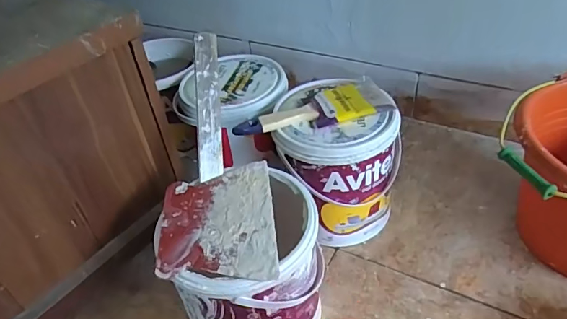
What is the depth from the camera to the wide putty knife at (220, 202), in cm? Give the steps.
Edges: (214, 34), (210, 274)
Actual size across the line of sight ≈ 26.1 cm
Apparent size = √((214 - 210)² + (274 - 34)²) = 240 px
Focal length ≈ 430 px
Depth = focal length · actual size / apparent size = 430 · 26.1 / 240 = 46.8 cm
